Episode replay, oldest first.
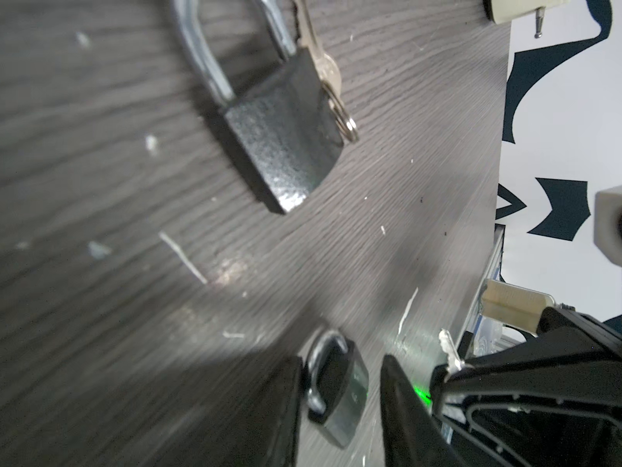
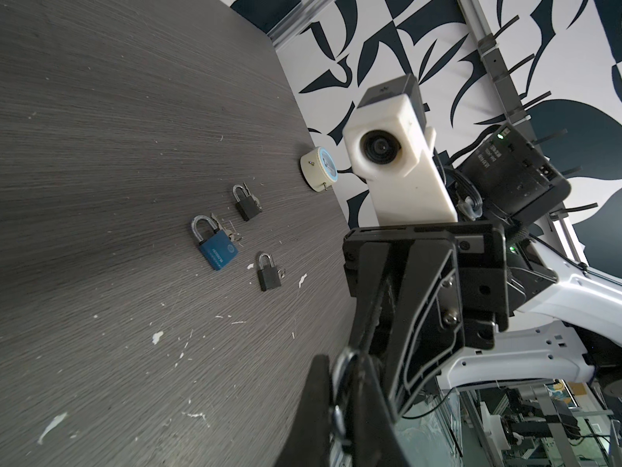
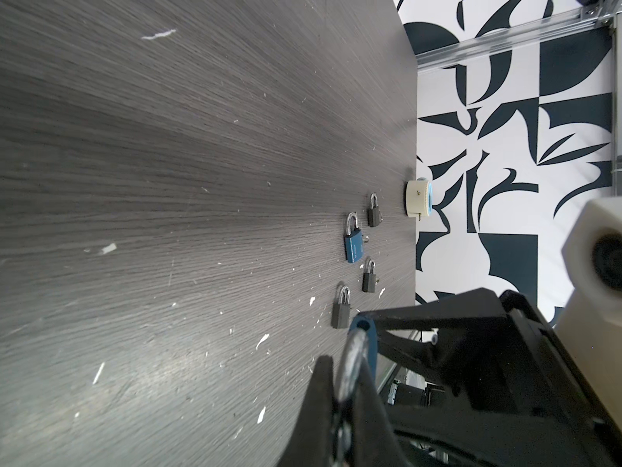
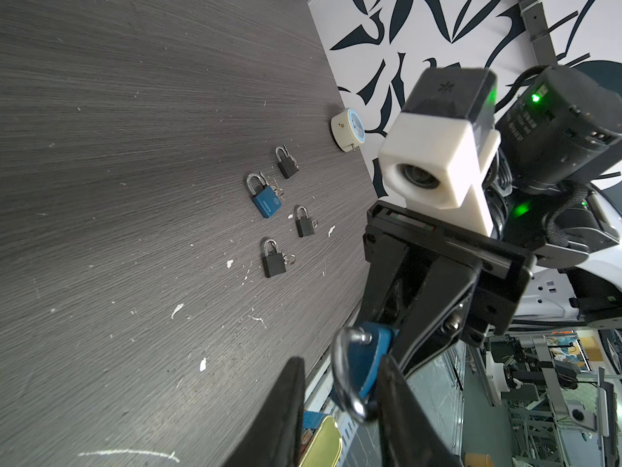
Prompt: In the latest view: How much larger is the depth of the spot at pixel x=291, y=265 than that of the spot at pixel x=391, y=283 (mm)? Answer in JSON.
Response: {"estimate_mm": 273}

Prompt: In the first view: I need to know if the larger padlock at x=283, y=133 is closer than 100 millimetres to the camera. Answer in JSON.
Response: {"estimate": true}

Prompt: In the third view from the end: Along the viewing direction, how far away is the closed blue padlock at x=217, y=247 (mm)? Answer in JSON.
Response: {"estimate_mm": 323}

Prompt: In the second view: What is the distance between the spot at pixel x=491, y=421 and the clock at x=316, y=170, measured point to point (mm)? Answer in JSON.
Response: {"estimate_mm": 1234}

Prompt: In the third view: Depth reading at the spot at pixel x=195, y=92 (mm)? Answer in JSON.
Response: {"estimate_mm": 178}

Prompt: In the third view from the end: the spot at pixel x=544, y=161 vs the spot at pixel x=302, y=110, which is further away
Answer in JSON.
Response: {"estimate": "spot at pixel x=302, y=110"}

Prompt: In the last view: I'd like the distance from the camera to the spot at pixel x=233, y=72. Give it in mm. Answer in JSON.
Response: {"estimate_mm": 420}

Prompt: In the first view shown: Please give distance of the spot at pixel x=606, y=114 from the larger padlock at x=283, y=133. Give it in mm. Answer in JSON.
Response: {"estimate_mm": 441}

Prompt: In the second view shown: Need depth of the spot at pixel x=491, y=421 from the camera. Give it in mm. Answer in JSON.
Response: {"estimate_mm": 1042}

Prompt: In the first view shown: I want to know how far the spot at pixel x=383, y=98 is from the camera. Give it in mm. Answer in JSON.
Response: {"estimate_mm": 111}

